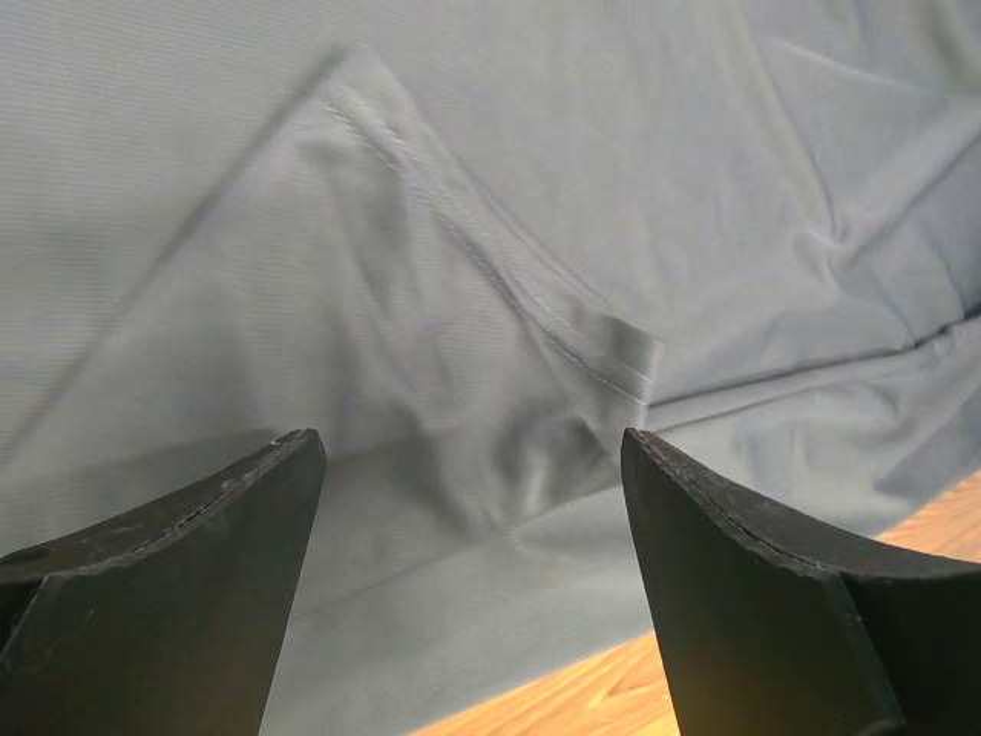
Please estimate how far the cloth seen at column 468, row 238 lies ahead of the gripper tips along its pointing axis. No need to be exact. The axial distance from the jaws to the cloth seen at column 468, row 238 is 7 cm.
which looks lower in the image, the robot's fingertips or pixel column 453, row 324 The robot's fingertips are lower in the image.
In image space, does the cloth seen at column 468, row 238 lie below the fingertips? No.
